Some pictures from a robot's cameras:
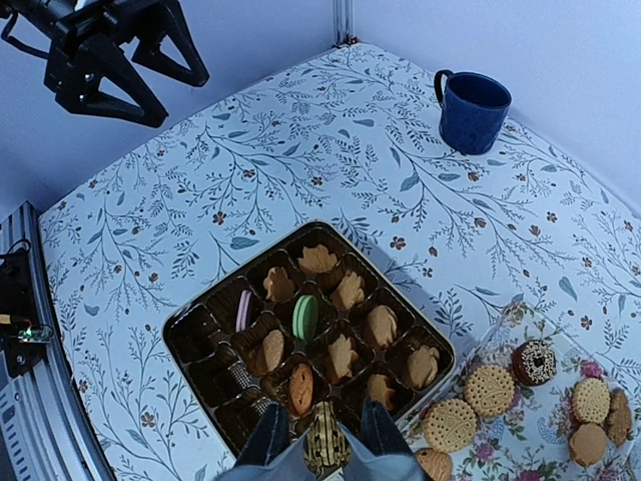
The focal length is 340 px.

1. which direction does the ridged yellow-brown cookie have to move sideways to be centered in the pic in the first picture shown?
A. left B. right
A. left
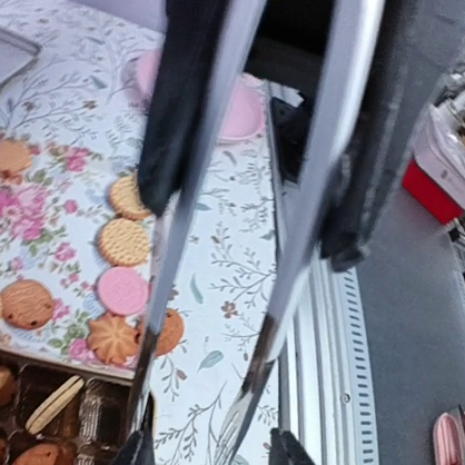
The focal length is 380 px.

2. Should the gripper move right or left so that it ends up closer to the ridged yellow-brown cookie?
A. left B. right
A. left
